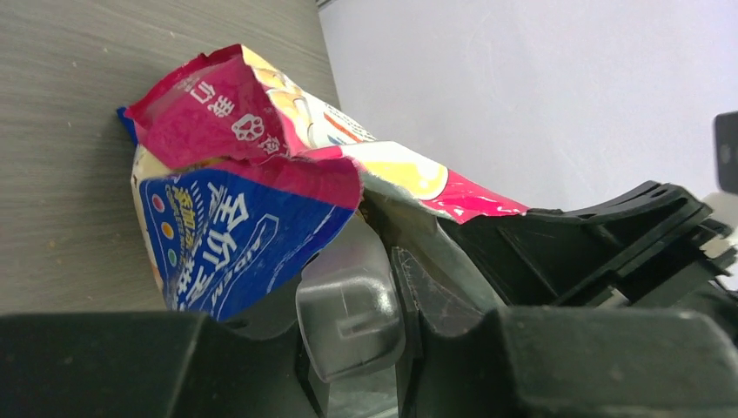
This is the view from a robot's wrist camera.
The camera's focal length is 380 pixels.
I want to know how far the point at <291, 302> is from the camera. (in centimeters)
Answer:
The point at <291, 302> has a depth from the camera of 8.9 centimeters.
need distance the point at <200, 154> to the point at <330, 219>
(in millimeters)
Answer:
The 3D distance between the point at <200, 154> and the point at <330, 219> comes to 138 millimeters.
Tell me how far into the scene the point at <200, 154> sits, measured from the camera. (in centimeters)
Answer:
The point at <200, 154> is at a depth of 23.7 centimeters.
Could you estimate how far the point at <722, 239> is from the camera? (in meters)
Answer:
The camera is separated from the point at <722, 239> by 0.159 meters.
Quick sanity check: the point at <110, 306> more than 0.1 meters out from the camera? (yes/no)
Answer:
yes
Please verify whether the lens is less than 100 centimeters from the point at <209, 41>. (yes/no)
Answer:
yes
